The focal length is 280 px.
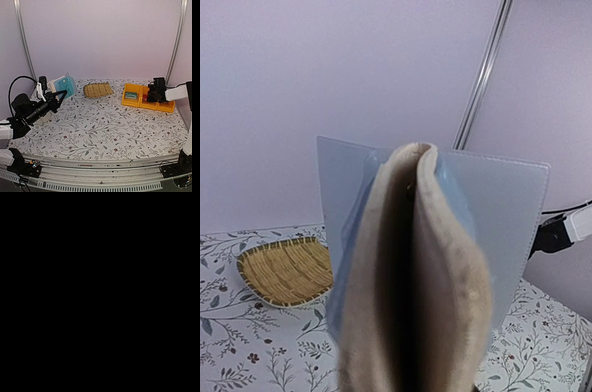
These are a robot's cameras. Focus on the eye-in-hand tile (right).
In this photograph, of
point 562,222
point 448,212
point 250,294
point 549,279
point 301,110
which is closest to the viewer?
point 448,212

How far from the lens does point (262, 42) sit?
0.43 metres

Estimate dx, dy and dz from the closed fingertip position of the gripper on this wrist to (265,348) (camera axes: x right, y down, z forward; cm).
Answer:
(-19.8, 17.0, 24.0)

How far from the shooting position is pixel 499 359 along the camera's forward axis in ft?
1.41

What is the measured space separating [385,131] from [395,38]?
0.811ft

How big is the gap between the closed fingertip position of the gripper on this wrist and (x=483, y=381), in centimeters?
40.4

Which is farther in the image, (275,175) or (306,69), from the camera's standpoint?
(275,175)

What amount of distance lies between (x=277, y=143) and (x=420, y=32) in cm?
45.9

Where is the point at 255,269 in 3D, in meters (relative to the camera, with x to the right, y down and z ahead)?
(-0.260, 0.134, 0.457)

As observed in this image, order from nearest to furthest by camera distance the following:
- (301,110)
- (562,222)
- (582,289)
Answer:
(562,222) → (301,110) → (582,289)

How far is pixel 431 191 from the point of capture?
6.7 cm

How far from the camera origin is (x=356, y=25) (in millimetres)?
535

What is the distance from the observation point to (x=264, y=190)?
0.58 m

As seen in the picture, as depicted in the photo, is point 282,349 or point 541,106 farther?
point 541,106

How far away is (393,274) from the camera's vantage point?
0.07 meters

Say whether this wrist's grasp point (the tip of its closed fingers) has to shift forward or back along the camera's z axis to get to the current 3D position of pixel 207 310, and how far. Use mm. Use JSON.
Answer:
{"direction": "forward", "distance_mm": 254}

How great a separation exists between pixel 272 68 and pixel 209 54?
13.1 centimetres

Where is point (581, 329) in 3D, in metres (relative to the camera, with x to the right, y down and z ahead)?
(0.471, 0.348, 0.547)

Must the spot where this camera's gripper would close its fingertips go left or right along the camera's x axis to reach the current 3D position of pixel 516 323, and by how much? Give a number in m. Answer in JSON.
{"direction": "right", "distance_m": 0.261}

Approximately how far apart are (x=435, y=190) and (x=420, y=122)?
762 mm

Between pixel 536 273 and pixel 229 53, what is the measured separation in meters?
0.97

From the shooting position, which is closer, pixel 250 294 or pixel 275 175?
pixel 250 294

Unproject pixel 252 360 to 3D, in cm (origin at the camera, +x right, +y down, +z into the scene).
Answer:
(-20.2, 22.7, 30.6)

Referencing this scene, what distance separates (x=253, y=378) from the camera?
0.28m

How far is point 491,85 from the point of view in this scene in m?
0.86

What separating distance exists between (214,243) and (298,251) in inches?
7.50

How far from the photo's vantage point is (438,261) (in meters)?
0.06
